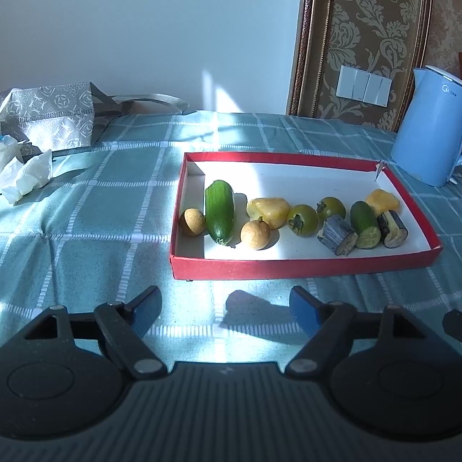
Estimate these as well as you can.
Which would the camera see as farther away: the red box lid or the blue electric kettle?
The blue electric kettle.

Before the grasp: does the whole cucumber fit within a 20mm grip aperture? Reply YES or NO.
NO.

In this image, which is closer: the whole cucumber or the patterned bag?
The whole cucumber.

